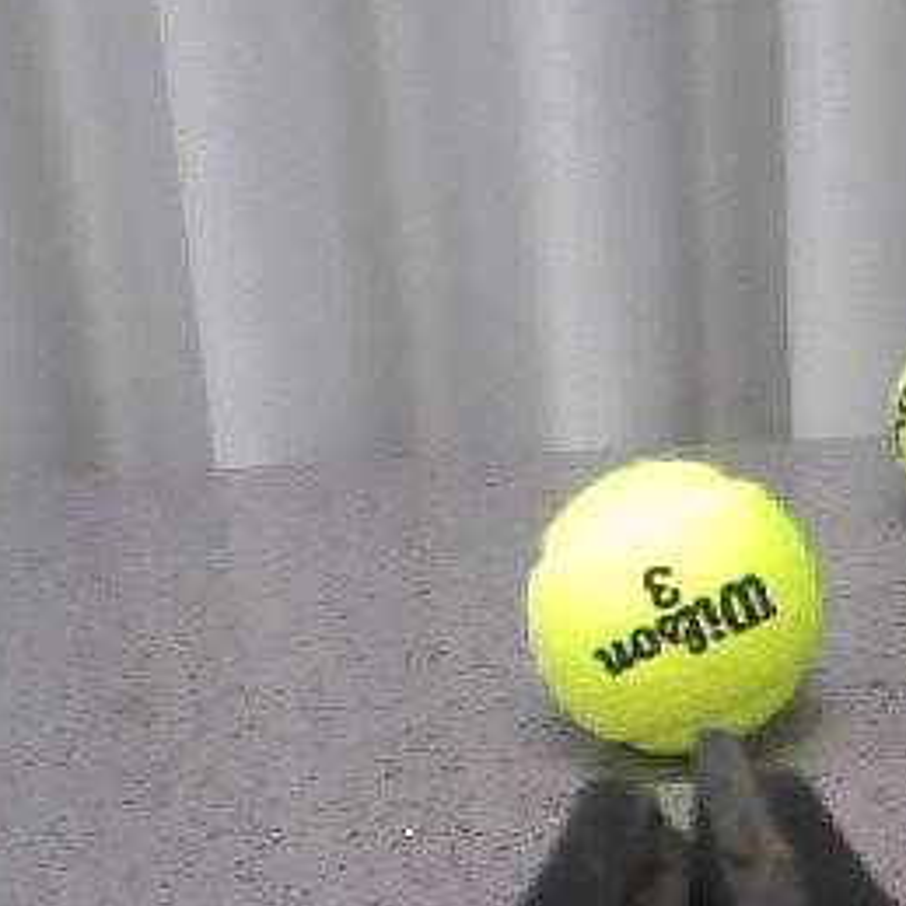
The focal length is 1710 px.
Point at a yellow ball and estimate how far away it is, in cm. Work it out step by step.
Pixel: (676, 582)
Edge pixels: (626, 744), (722, 474)
Apparent span = sqrt((722 - 626)^2 + (744 - 474)^2) = 287 px
Real span: about 6.5 cm
Depth = focal length * real span / apparent span = 1710 * 6.5 / 287 = 38.7 cm
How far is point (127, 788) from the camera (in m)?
0.407
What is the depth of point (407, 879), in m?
0.355
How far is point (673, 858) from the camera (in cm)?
11.1
